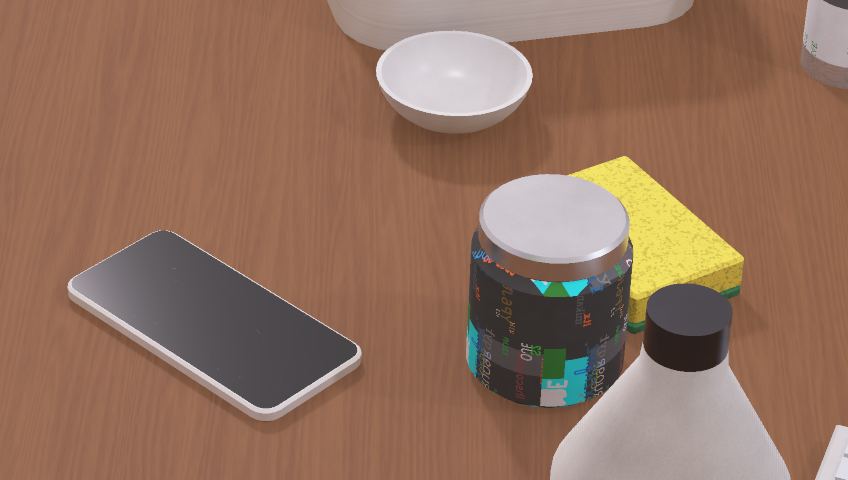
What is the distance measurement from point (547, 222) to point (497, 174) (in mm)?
202

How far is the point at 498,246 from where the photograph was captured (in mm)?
1350

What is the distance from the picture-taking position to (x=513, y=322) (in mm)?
1364

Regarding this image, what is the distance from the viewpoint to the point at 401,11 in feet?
5.401

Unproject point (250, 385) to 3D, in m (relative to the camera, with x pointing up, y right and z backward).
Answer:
(-0.074, -0.088, -1.393)

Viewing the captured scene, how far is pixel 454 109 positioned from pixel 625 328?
0.844 ft

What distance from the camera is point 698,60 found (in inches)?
65.57

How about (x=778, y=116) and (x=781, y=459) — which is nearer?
(x=781, y=459)

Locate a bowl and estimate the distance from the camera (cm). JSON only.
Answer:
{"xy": [454, 80], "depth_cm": 163.0}

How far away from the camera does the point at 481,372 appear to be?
55.07 inches

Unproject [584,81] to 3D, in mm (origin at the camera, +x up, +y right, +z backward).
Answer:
(95, 96, -1643)

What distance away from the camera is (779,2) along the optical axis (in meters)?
1.722

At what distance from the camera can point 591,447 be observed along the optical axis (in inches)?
38.72

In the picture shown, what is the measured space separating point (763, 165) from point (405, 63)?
219 millimetres

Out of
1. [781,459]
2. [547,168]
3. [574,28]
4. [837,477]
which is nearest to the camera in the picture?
[781,459]

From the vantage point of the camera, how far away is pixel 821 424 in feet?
4.572

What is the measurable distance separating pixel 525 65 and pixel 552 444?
30.6 cm

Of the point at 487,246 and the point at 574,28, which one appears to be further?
the point at 574,28
